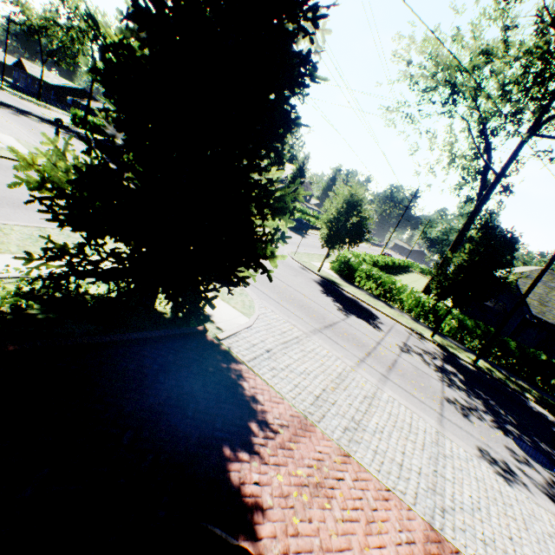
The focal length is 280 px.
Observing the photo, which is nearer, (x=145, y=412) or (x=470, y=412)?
(x=145, y=412)

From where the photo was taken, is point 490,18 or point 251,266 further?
point 490,18

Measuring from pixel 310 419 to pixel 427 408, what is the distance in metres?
4.81

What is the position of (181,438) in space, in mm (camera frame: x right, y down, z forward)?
(-1350, 2266, 3908)

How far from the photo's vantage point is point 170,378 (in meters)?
4.93

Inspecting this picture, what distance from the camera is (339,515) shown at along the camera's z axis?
159 inches

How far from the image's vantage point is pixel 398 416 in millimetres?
7332

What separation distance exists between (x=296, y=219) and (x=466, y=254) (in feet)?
87.4

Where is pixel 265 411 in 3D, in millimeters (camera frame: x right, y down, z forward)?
(-230, 2631, 5449)

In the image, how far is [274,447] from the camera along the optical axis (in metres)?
4.65

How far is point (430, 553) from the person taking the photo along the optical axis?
425cm

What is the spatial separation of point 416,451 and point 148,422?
19.4ft

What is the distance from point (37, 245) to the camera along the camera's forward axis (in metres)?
7.51

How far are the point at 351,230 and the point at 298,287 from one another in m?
6.14

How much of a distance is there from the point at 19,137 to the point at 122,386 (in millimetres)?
24240

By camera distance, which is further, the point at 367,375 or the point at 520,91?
the point at 520,91

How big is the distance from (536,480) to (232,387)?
861 cm

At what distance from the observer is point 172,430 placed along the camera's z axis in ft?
13.0

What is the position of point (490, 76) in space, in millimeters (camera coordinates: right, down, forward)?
(13234, -12479, 17250)

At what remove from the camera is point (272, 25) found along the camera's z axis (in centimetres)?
487

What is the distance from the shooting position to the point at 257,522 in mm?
3357

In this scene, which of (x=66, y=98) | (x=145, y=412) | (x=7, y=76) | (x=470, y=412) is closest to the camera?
(x=145, y=412)

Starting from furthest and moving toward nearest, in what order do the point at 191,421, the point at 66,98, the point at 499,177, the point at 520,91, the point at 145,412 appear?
the point at 66,98 → the point at 499,177 → the point at 520,91 → the point at 191,421 → the point at 145,412
